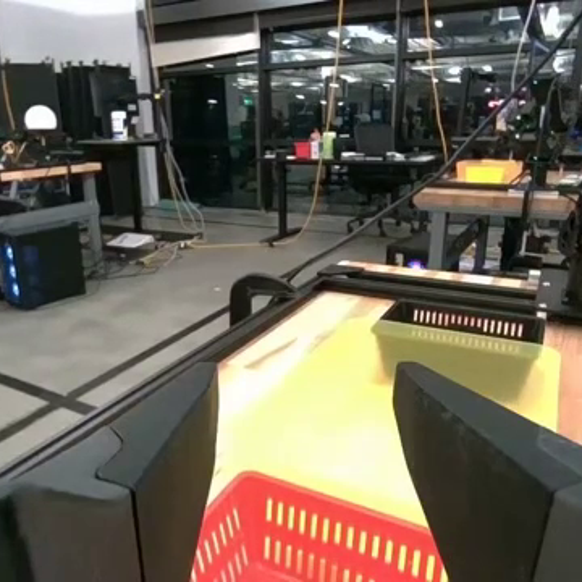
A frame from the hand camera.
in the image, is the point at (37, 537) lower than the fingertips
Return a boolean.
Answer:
True
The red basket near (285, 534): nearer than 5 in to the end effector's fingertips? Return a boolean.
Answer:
False
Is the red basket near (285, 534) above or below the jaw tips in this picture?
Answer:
Below
